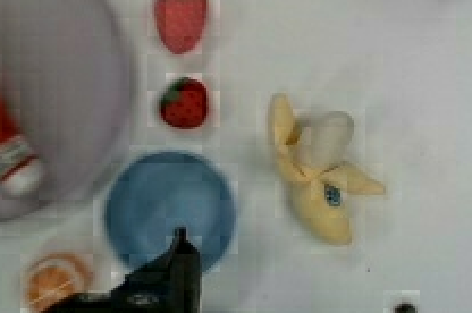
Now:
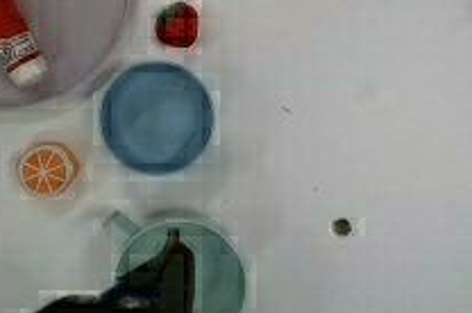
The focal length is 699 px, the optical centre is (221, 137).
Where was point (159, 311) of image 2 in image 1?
on the gripper
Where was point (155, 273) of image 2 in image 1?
on the gripper
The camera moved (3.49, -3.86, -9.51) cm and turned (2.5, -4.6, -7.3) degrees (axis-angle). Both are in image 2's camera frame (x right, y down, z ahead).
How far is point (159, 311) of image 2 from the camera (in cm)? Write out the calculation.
In image 1: it moves with the camera, so can't triangulate
Depth ≈ 11.7 cm
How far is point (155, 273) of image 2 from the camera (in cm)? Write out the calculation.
In image 1: it moves with the camera, so can't triangulate
Depth ≈ 13.4 cm
